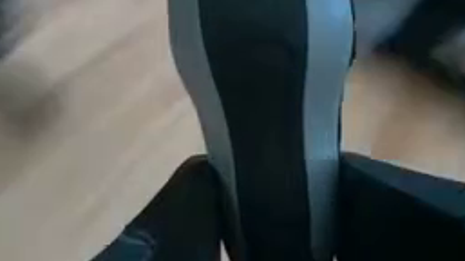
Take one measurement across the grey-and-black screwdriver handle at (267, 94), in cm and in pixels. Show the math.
True size ≈ 2.3 cm
Opposite edges: (192, 99), (342, 91)
Size in the image = √((342 - 192)² + (99 - 91)²) = 150 px
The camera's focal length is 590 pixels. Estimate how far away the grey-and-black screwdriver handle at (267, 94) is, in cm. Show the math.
Distance = focal length · true size / size in the image = 590 · 2.3 / 150 = 9.0 cm
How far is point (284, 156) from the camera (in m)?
0.090
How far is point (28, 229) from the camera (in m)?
0.330
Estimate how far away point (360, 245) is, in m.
0.089
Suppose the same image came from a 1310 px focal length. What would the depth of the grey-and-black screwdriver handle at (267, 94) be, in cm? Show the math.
Distance = focal length · true size / size in the image = 1310 · 2.3 / 150 = 20.1 cm
